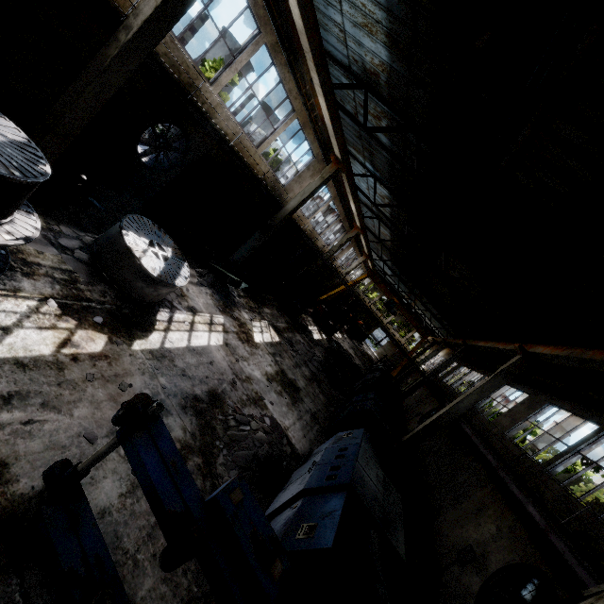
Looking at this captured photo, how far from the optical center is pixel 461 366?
3133 centimetres

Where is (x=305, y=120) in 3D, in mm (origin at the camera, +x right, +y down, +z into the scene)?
(172, -9479, 15758)

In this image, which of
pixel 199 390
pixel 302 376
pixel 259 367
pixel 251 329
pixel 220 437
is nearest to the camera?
pixel 220 437

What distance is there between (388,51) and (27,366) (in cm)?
1192

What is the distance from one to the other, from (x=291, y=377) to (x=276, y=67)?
1270 cm

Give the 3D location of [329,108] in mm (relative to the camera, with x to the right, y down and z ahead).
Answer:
(1080, -7521, 11711)

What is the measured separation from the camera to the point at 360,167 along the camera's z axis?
773 inches

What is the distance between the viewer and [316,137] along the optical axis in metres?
17.2

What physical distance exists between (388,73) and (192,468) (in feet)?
41.1

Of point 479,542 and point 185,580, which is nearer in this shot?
point 185,580

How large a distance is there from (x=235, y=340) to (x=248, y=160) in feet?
33.1

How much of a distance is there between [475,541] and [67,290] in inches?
541

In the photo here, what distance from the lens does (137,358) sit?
5961 millimetres

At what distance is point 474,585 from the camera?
8641mm

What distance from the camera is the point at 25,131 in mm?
8508

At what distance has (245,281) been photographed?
16375 millimetres

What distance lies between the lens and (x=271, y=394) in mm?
9570

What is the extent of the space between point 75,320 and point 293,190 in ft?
55.8

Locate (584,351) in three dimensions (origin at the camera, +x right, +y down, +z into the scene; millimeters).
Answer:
(8482, 1487, 9062)

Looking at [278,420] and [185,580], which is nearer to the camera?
[185,580]

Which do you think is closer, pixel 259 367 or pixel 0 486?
pixel 0 486

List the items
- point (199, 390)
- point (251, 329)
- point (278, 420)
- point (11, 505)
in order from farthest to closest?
point (251, 329)
point (278, 420)
point (199, 390)
point (11, 505)

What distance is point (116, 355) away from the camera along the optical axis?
18.3ft
